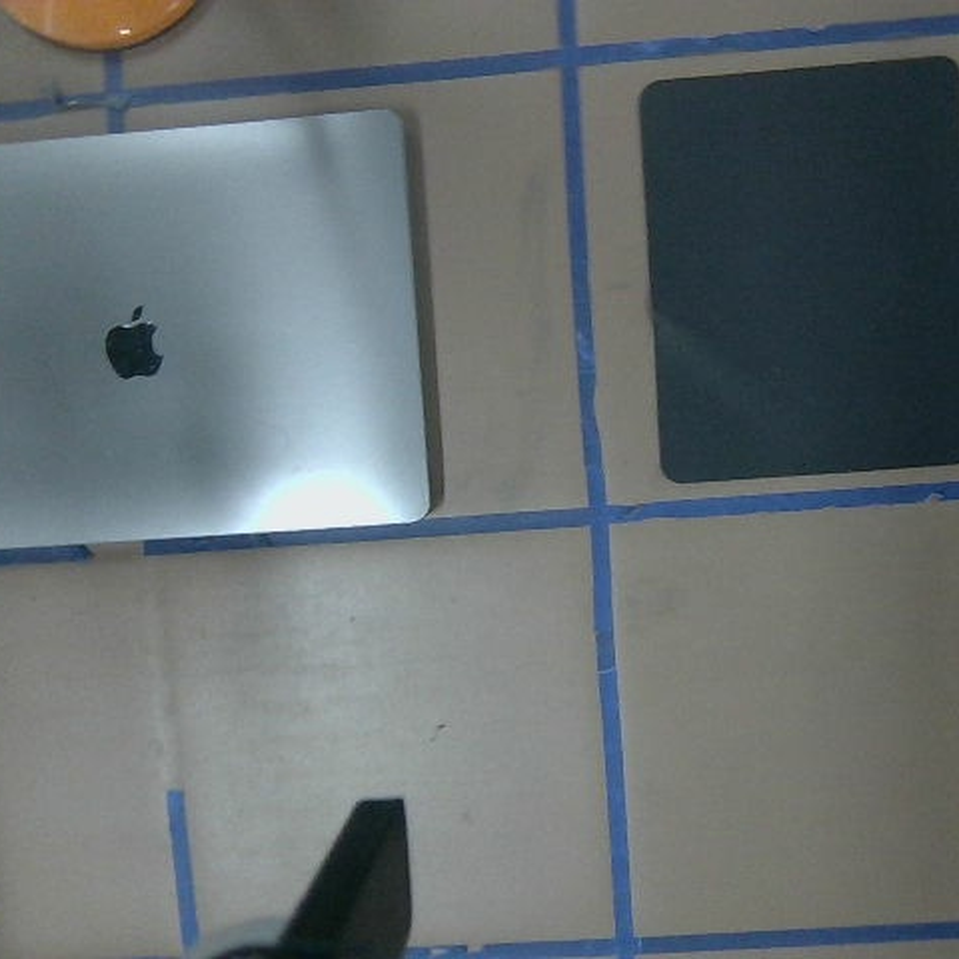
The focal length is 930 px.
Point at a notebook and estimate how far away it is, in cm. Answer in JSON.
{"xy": [196, 344], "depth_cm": 49.4}
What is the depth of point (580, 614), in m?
0.503
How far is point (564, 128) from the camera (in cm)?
48.5
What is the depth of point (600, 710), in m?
0.507
